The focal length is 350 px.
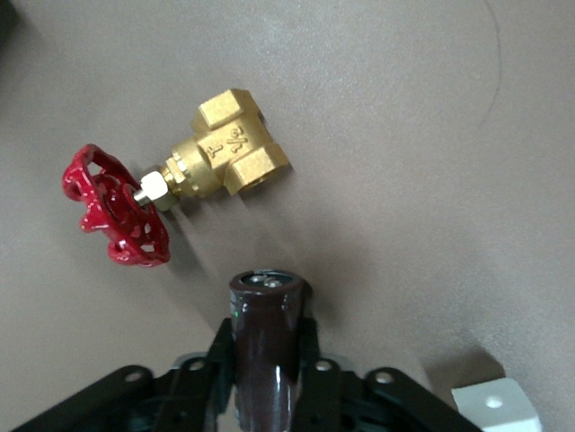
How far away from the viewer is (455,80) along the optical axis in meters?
0.14

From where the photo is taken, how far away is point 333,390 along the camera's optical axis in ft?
0.34

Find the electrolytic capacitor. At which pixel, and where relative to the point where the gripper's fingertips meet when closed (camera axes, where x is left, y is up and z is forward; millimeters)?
(265,333), offset (-1, 20, -35)

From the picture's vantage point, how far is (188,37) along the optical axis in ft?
0.48

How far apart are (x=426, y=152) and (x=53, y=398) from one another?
0.23m

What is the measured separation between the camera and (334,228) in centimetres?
15.1

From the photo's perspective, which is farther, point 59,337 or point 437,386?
point 59,337

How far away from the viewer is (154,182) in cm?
12.8

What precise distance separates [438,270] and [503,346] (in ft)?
0.14

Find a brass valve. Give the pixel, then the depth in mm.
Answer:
(229, 148), 127 mm

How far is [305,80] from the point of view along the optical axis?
0.14 metres

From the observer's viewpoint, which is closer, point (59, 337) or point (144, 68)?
point (144, 68)

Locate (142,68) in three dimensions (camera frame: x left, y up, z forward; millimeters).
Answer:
(65, 67, 153)

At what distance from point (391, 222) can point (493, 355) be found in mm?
73

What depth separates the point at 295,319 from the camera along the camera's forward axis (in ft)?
0.44

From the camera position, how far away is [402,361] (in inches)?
6.10

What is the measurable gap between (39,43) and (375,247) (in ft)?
0.58

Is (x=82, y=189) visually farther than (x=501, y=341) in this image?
No

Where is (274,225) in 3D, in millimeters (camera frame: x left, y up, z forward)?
(7, -2, 154)
